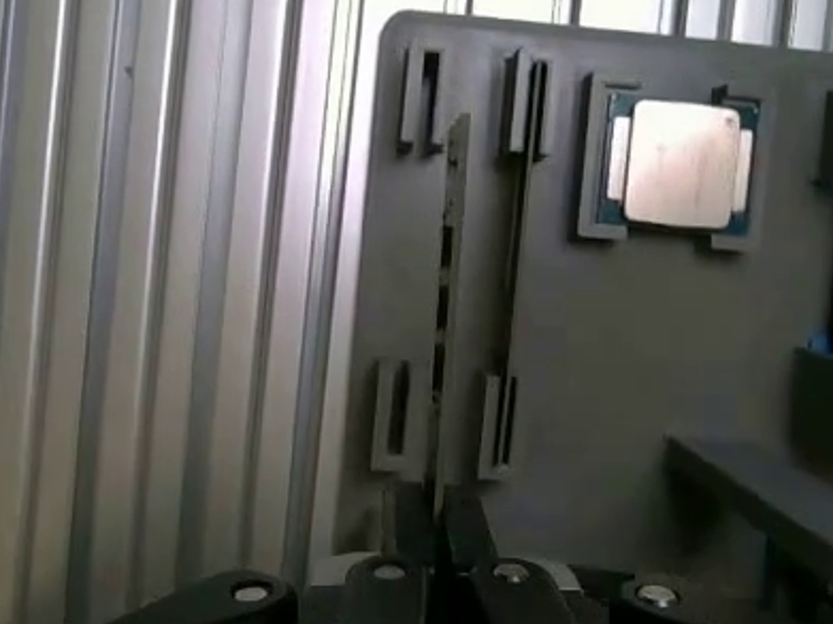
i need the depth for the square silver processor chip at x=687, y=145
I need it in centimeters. 28.6 cm
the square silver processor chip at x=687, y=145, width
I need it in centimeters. 3.8 cm
